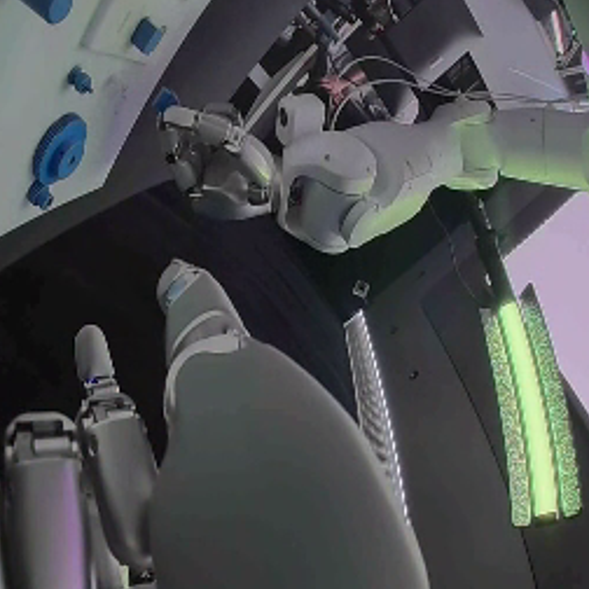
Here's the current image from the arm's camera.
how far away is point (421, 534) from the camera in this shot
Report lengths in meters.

About 1.20 metres

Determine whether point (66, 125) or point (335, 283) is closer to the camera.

Point (66, 125)

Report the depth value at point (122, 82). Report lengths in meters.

About 0.27 metres

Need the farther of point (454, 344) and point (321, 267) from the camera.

Point (321, 267)

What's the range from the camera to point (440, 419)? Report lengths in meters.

About 1.57 metres

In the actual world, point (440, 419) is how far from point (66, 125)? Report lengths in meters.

About 1.76 metres

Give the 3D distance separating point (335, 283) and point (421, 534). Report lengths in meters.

About 1.94 metres

